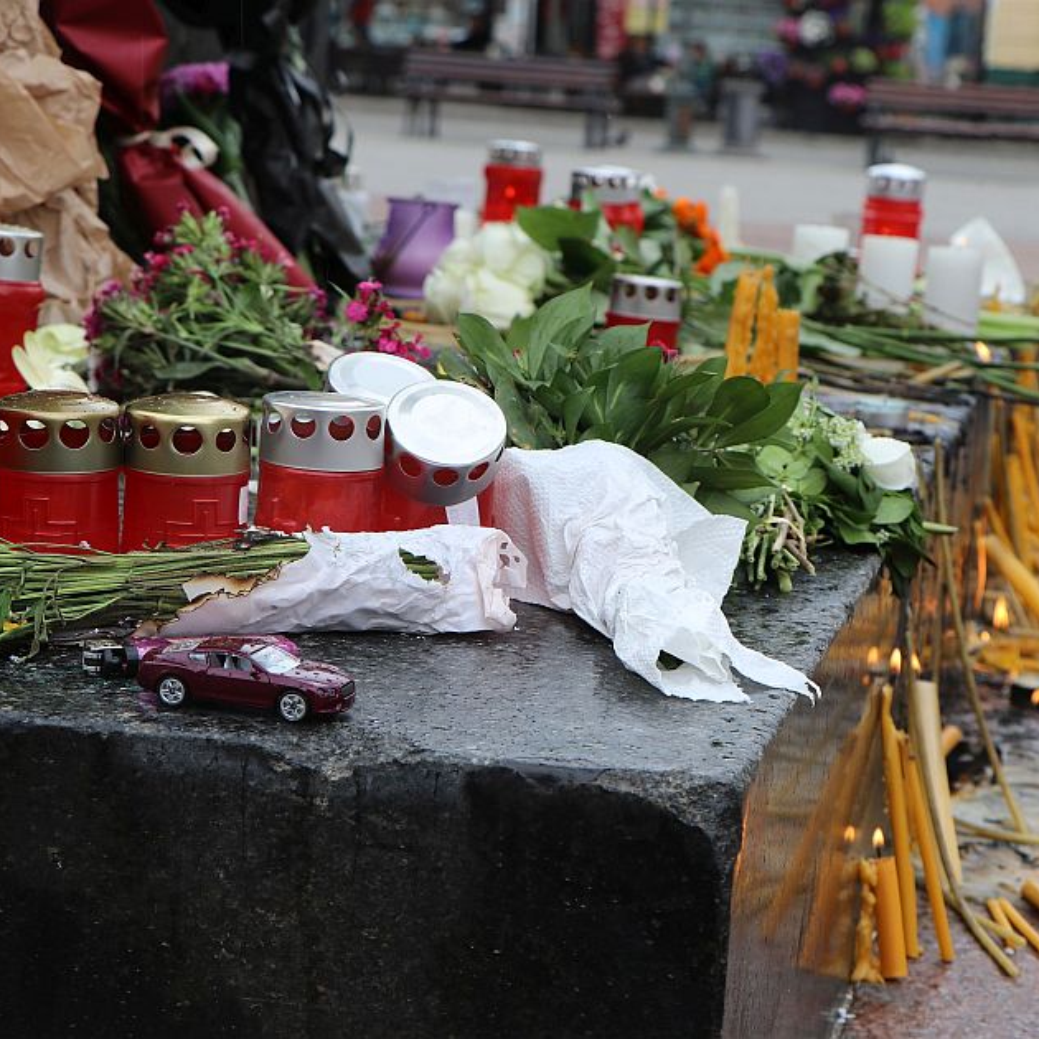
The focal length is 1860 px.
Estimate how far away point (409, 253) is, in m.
3.746
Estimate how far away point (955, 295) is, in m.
3.619
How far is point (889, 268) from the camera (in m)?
3.699
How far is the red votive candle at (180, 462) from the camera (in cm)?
168.1
